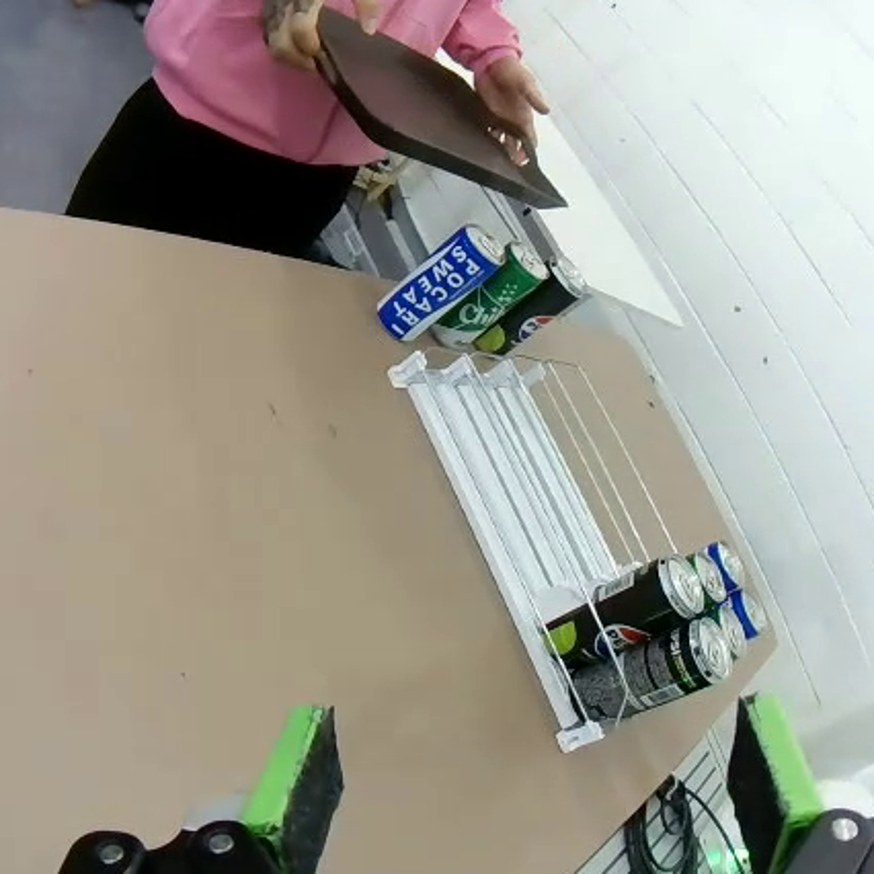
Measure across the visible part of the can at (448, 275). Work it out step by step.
True size ~ 13.8 cm
Edges: (387, 331), (491, 237)
Size in the image = sqrt((491 - 387)**2 + (331 - 237)**2) = 140 px
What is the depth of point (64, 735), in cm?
33.6
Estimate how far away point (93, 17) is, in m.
2.041
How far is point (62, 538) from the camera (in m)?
0.385
